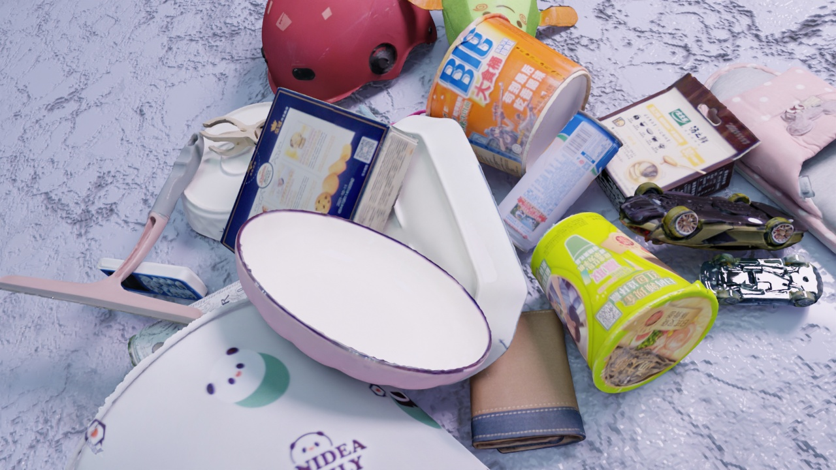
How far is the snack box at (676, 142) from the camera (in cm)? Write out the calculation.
Endpoints: (598, 184), (735, 115)
Physical size ≈ 14.9 cm
Size in pixels = sqrt((735 - 598)^2 + (184 - 115)^2) = 153 px
Focal length ≈ 600 px
Depth = focal length * physical size / size in pixels = 600 * 14.9 / 153 = 58.4 cm
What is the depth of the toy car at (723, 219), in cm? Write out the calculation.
Endpoints: (619, 207), (805, 230)
Physical size ≈ 16.0 cm
Size in pixels = sqrt((805 - 619)^2 + (230 - 207)^2) = 187 px
Depth = focal length * physical size / size in pixels = 600 * 16.0 / 187 = 51.3 cm
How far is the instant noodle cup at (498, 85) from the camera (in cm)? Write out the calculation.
Endpoints: (444, 55), (561, 129)
Physical size ≈ 14.1 cm
Size in pixels = sqrt((561 - 444)^2 + (129 - 55)^2) = 138 px
Depth = focal length * physical size / size in pixels = 600 * 14.1 / 138 = 61.3 cm
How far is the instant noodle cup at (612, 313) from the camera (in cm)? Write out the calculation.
Endpoints: (579, 213), (668, 371)
Physical size ≈ 14.9 cm
Size in pixels = sqrt((668 - 579)^2 + (371 - 213)^2) = 181 px
Depth = focal length * physical size / size in pixels = 600 * 14.9 / 181 = 49.4 cm
